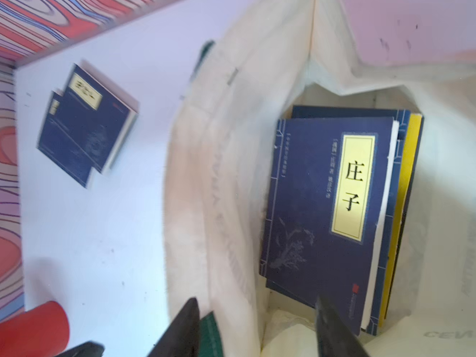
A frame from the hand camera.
Input: gripper right or left of the yellow book near (411, 146)?
Output: Left.
Input: Quick one: is the gripper right or left of the navy book near (334, 155) in the frame?
Output: Left.
Input: Toward the yellow title label near (358, 143), how far does the yellow book near (411, 146) need to go in each camera direction: left/right, up/down, forward/back?
Output: Left by 0.048 meters, up by 0.004 meters, forward by 0.008 meters.
